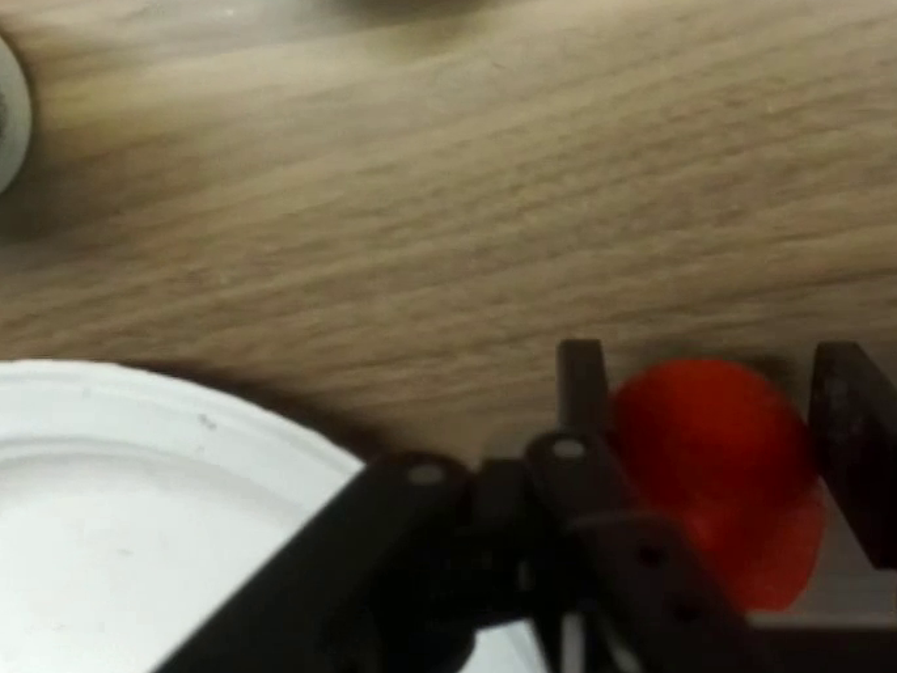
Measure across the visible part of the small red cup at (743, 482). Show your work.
Actual size ≈ 4.3 cm
Edges: (644, 369), (815, 563)
Size in pixels = √((815 − 644)² + (563 − 369)²) = 259 px
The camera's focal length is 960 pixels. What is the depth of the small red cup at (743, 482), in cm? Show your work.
Distance = focal length × actual size ÷ size in pixels = 960 × 4.3 ÷ 259 = 15.9 cm
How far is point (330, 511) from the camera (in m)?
0.111
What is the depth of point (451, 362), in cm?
20.2
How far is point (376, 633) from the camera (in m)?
0.099
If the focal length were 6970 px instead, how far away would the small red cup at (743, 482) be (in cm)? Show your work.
Distance = focal length × actual size ÷ size in pixels = 6970 × 4.3 ÷ 259 = 115.7 cm
